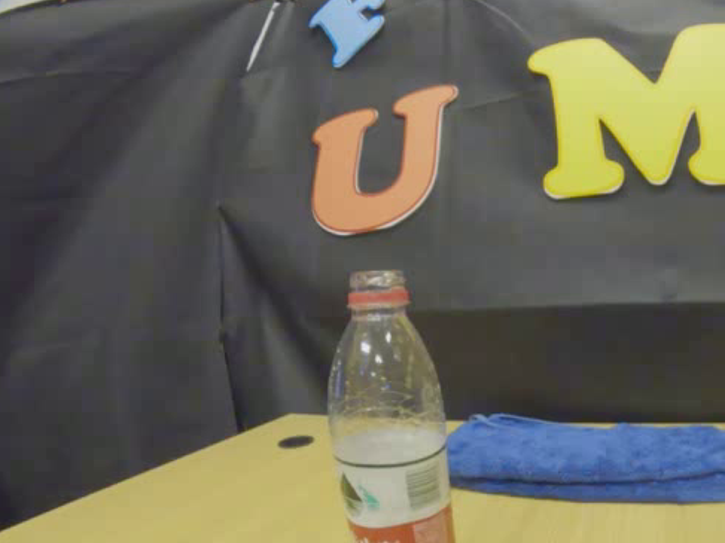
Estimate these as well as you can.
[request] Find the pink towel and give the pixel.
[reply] No pink towel in view.
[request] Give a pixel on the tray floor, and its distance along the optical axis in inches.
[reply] Can't see any tray floor.
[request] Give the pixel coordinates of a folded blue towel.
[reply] <608, 455>
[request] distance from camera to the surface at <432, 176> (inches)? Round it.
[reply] 31
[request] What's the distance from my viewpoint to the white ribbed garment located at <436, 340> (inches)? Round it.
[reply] No white ribbed garment in view.
